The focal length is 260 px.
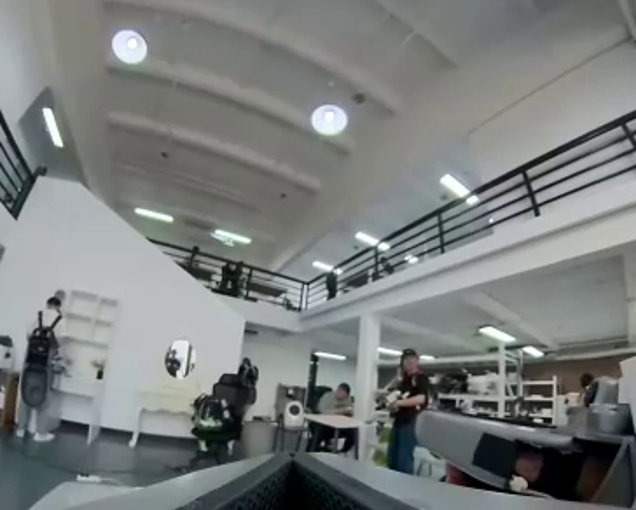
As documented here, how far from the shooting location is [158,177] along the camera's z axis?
6.023 meters

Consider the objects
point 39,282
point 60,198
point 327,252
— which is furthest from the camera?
point 327,252

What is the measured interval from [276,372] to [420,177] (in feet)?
18.195

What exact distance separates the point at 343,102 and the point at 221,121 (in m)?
2.366

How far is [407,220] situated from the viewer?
691.6 centimetres

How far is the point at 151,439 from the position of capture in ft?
7.851

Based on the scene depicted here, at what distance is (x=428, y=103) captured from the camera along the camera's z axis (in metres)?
4.264

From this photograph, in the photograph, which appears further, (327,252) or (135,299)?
(327,252)

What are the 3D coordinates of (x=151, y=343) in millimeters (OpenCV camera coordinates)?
(-2190, 1073, 2903)

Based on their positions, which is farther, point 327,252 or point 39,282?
point 327,252

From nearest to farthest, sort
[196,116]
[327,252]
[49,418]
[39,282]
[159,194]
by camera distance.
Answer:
[49,418] → [39,282] → [196,116] → [159,194] → [327,252]

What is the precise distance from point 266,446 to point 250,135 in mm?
5865

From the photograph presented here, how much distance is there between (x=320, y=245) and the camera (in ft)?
26.818

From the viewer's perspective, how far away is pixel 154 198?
6.648 meters

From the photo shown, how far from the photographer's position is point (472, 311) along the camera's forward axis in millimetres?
3700

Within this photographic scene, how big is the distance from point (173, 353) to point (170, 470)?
63.12 inches

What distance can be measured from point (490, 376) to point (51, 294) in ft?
17.175

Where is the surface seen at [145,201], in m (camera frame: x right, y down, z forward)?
(-4.740, -1.726, 6.695)

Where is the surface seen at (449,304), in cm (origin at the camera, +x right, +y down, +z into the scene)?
(184.3, 62.1, 349.4)

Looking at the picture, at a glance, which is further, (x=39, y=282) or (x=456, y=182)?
(x=456, y=182)

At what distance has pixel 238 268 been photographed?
5491mm

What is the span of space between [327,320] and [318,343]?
2.338 m

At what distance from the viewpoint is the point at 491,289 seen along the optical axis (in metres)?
2.938
